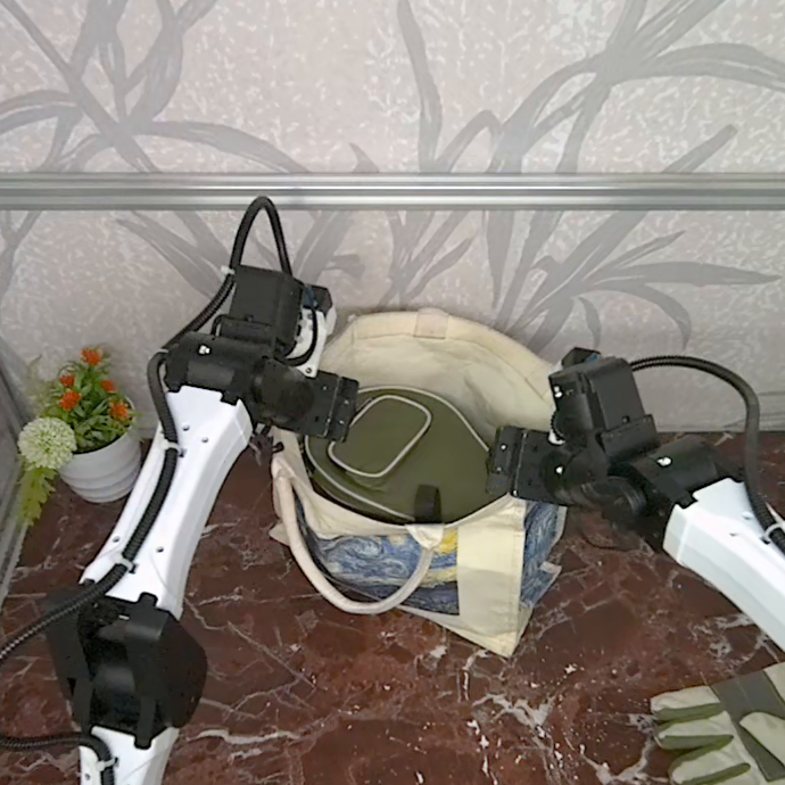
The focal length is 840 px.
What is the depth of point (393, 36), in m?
0.86
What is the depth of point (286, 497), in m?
0.88
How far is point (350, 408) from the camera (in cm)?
84.7
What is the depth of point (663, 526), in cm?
60.3
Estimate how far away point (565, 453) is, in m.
0.75
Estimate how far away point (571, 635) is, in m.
1.02
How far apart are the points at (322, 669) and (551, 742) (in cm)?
27.5
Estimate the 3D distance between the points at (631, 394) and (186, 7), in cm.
59.6
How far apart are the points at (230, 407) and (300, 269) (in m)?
0.48
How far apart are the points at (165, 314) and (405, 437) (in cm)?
38.6
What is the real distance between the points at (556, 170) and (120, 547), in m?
0.68
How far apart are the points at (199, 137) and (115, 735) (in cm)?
65.7
